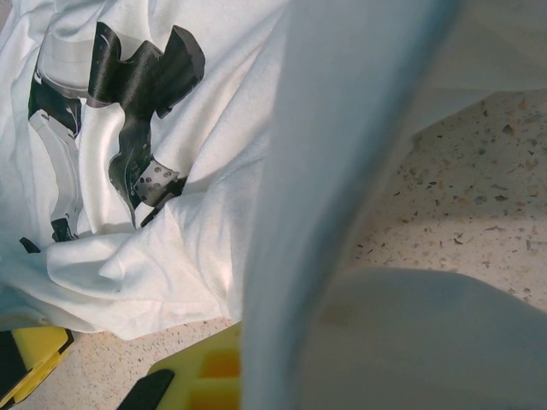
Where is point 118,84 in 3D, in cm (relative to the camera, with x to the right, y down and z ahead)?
(-8.8, -7.0, 18.7)

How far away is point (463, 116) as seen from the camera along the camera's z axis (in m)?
0.122

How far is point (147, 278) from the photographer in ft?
0.669

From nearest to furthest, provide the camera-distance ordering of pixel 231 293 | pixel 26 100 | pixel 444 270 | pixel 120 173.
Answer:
pixel 444 270
pixel 231 293
pixel 120 173
pixel 26 100

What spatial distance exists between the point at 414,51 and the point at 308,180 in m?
0.061

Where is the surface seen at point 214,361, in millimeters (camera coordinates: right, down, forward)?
(-13, 32, 70)

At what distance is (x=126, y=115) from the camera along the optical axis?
193 mm

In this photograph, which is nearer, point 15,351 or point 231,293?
point 231,293

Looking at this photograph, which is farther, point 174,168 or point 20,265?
point 20,265

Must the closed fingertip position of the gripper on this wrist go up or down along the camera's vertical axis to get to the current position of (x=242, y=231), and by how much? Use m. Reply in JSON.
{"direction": "up", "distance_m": 0.024}

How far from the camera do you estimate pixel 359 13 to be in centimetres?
12.4

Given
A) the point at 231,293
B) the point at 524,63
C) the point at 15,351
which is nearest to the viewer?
the point at 524,63

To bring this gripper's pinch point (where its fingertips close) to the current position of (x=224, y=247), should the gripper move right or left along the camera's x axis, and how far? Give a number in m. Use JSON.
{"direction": "left", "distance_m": 0.025}

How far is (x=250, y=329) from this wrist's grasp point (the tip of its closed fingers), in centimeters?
1.5

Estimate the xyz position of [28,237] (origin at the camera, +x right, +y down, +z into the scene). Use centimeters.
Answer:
(-25.1, 2.9, 33.8)

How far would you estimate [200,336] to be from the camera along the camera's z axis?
0.225 metres

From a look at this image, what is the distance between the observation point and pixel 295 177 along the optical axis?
0.141 m

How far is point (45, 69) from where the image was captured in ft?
0.688

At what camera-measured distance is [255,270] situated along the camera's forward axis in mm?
146

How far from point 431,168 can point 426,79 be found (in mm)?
34

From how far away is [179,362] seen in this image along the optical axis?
66 mm

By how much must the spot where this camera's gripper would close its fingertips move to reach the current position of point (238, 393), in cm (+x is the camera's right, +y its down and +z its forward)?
(-0.8, -0.3, -3.6)

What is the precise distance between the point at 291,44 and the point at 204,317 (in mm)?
163

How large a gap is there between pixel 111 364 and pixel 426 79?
0.321 metres

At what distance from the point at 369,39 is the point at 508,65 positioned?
48 millimetres

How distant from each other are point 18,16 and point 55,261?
0.206 metres
